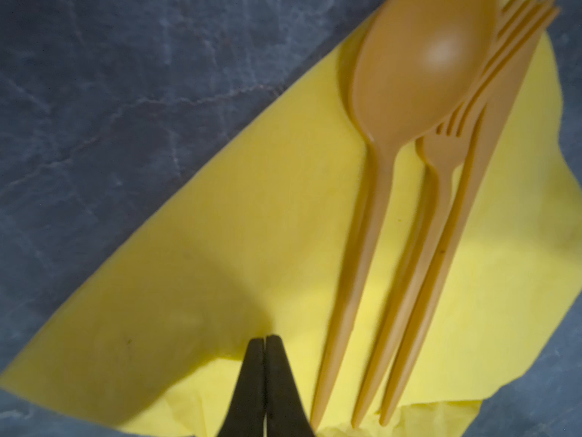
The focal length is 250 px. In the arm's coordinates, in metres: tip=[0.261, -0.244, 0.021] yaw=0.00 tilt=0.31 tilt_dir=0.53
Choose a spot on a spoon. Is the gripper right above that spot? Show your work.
Spoon: at (431, 35)
Going straight down, the gripper lands at: (255, 347)
Error right in the image ≈ 0.051 m
Error up in the image ≈ 0.099 m
Image right, in the arm's axes = (cos(yaw), sin(yaw)) = (cos(0.00), sin(0.00)) = (1.000, 0.000)
Image up, in the arm's axes = (-sin(yaw), cos(yaw)) = (0.000, 1.000)
Move = error right × image right + error up × image up = 0.051 × (1.000, 0.000) + 0.099 × (0.000, 1.000) = (0.051, 0.099) m
New position = tip + move = (0.261, -0.244) + (0.051, 0.099) = (0.312, -0.145) m
Distance to move = √(0.051² + 0.099²) = 0.111 m
Lined up (within 0.02 m)? 0.111 ≥ 0.02, so no
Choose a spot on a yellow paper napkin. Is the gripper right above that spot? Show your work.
Yellow paper napkin: at (226, 271)
Going straight down, the gripper lands at: (255, 347)
Error right in the image ≈ -0.009 m
Error up in the image ≈ 0.032 m
Image right, in the arm's axes = (cos(yaw), sin(yaw)) = (cos(0.00), sin(0.00)) = (1.000, 0.000)
Image up, in the arm's axes = (-sin(yaw), cos(yaw)) = (0.000, 1.000)
Move = error right × image right + error up × image up = -0.009 × (1.000, 0.000) + 0.032 × (0.000, 1.000) = (-0.009, 0.032) m
New position = tip + move = (0.261, -0.244) + (-0.009, 0.032) = (0.252, -0.212) m
Distance to move = √((-0.009)² + 0.032²) = 0.033 m
Lined up (within 0.02 m)? 0.033 ≥ 0.02, so no
